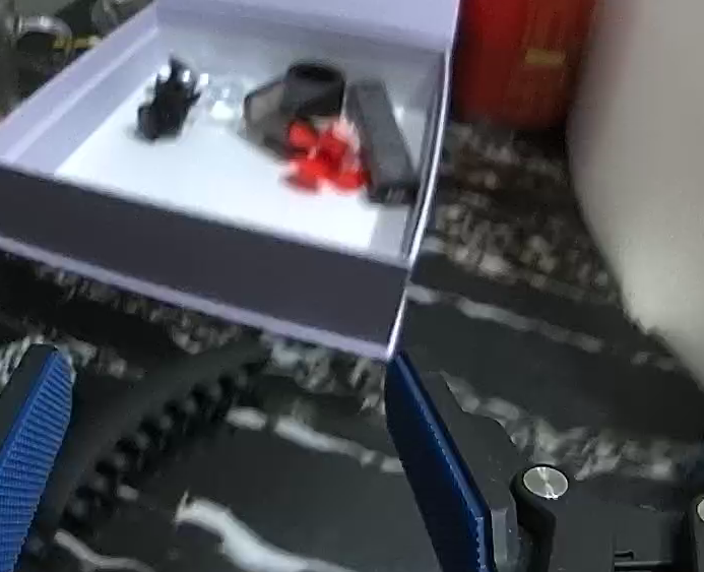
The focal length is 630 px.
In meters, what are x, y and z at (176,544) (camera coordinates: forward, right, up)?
(0.214, -0.061, -0.099)

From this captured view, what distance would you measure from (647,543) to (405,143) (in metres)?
0.36

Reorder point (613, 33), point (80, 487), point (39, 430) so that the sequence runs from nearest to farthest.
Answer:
point (39, 430)
point (80, 487)
point (613, 33)

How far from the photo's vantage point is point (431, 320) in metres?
0.31

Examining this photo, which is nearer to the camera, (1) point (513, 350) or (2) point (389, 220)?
(1) point (513, 350)

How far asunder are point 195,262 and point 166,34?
0.25m

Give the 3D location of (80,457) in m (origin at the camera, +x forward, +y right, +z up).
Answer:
(0.211, -0.097, -0.067)

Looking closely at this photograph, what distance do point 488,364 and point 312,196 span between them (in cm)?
14.3

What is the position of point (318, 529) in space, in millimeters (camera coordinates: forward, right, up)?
(228, -10, -94)

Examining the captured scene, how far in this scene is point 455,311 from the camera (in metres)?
0.32

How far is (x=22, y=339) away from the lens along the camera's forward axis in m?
0.27

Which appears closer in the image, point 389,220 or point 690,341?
point 690,341

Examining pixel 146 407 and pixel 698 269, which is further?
pixel 698 269

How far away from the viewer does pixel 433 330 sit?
307 mm

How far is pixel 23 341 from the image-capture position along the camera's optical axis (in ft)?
0.87

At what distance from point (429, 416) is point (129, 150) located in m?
0.33

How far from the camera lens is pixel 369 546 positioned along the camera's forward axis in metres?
0.23

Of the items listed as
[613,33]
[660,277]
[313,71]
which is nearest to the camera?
[660,277]

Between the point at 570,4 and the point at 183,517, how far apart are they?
1.235ft

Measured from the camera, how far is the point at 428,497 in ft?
0.33

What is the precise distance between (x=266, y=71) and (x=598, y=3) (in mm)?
249

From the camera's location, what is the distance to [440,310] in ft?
1.04

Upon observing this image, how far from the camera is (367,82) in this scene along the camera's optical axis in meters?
0.43
